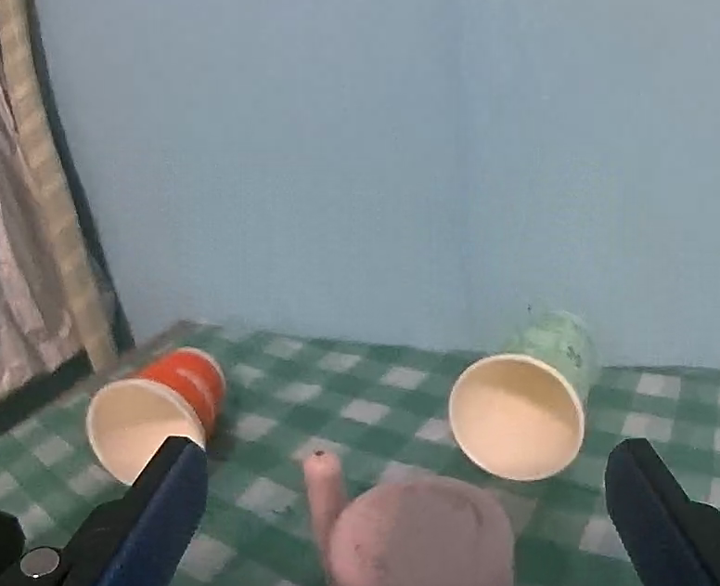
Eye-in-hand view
please estimate depth for the spot at <347, 88>
Use centimeters. 47.0 cm
Please estimate how far the spot at <61, 233> lies from the spot at <50, 568>. Use centimeters. 66.5 cm
At what distance from the camera does the spot at <61, 233> appear? Use centimeters. 64.1 cm
Can you tell how far the spot at <50, 568> is from the camera? Use centimeters. 7.1 cm
how far is it the spot at <347, 88> to the spot at <132, 224>
Use centimeters. 34.5 cm
For this image, is the spot at <367, 502> less than 9 cm away from the camera? No
The spot at <533, 124> vs the spot at <132, 224>: is the first one nearer the camera? Yes
